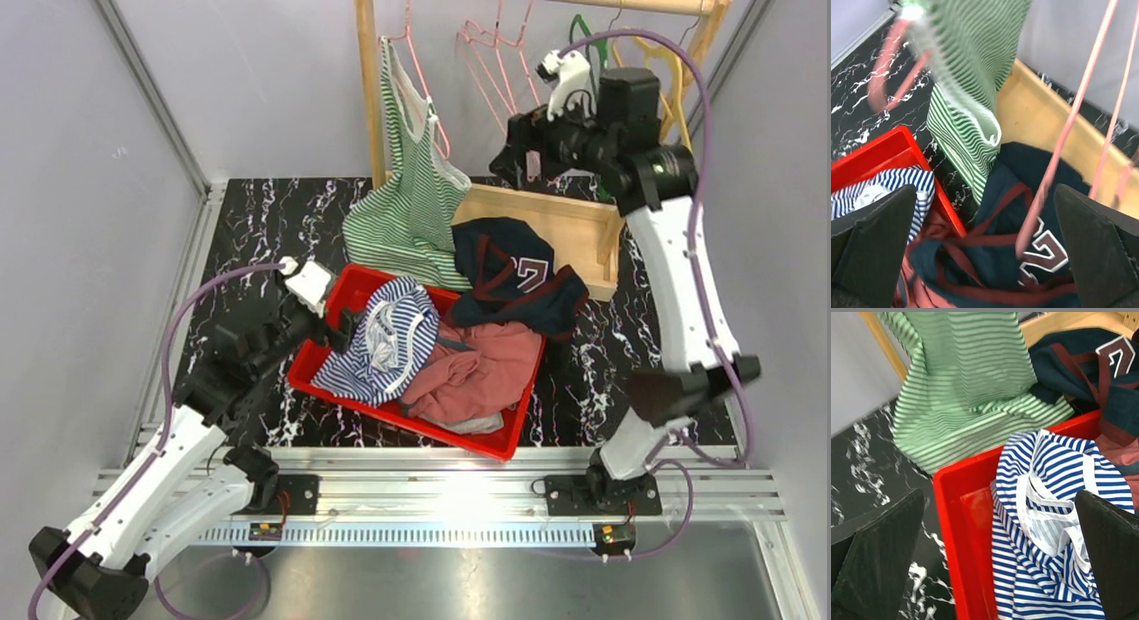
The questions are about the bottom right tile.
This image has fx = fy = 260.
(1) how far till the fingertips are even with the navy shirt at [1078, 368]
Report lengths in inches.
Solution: 11.7
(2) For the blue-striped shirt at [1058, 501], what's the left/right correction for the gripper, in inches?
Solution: right by 2.5
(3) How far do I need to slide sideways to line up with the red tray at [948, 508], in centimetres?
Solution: left by 8.0
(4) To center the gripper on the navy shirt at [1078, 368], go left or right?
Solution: right
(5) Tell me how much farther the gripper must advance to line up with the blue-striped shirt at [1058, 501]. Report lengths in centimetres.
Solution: 8.2
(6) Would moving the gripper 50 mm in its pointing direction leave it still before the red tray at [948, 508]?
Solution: yes
